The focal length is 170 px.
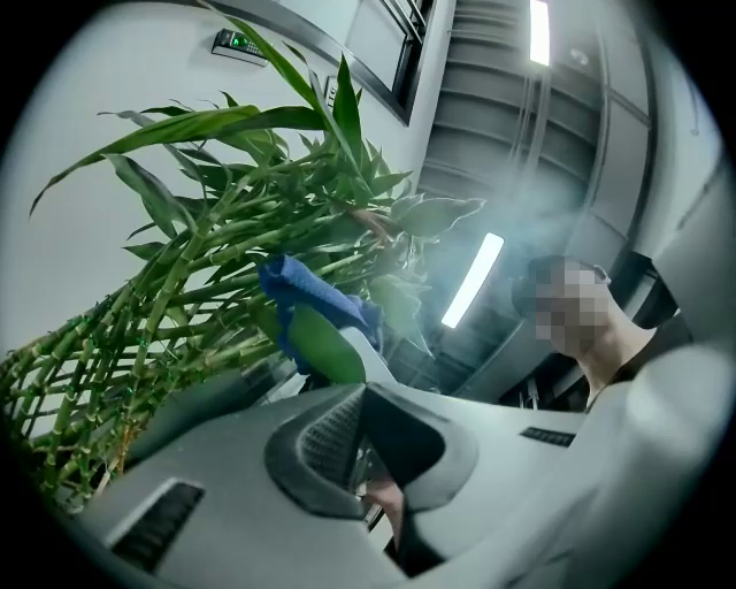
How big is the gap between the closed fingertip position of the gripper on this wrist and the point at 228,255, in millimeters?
256

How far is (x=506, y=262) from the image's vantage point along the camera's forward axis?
5.637 ft

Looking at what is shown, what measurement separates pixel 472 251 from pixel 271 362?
7.975ft

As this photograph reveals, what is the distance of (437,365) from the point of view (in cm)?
279.2

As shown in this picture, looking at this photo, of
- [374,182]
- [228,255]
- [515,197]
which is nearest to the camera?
[228,255]

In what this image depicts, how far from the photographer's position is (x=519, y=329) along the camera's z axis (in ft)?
5.29

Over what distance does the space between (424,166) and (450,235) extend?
907mm

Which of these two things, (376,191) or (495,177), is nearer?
(376,191)

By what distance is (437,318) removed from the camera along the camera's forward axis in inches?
97.68

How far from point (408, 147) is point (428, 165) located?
0.56 meters

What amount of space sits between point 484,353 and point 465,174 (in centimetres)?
246.4

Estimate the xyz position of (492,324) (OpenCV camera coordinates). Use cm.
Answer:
(173.8, 43.9, 206.1)

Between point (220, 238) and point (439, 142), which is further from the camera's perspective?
point (439, 142)

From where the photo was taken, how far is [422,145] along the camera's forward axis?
5.008 feet

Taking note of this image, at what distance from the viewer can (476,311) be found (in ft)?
7.00

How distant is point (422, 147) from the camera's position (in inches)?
61.06

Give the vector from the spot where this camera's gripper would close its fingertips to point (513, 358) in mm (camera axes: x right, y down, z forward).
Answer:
(1881, 787, 1650)

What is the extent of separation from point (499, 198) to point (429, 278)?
1331mm

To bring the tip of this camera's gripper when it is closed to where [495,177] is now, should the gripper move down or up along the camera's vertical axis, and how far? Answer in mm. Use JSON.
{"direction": "up", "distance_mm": 1320}

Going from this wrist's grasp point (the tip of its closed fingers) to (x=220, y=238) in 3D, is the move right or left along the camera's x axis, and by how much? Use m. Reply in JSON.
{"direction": "left", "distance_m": 0.263}

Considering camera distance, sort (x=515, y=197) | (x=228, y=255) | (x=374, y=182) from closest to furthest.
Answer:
(x=228, y=255)
(x=374, y=182)
(x=515, y=197)

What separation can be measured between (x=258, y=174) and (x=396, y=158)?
153.2 cm

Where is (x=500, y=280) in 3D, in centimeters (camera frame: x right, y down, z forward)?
(165.5, -16.1, 182.4)

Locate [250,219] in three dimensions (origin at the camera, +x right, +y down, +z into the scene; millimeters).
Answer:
(-219, -140, 276)

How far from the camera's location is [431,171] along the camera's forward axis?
5.770 ft

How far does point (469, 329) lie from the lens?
2.27 m
